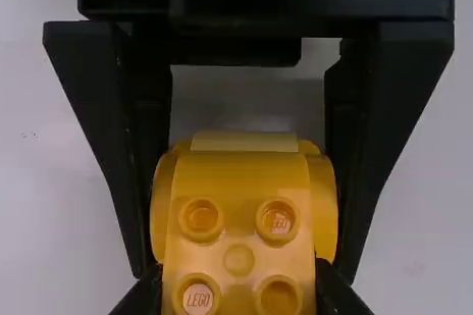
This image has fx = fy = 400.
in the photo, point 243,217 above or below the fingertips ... above
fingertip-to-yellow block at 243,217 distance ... 19 millimetres
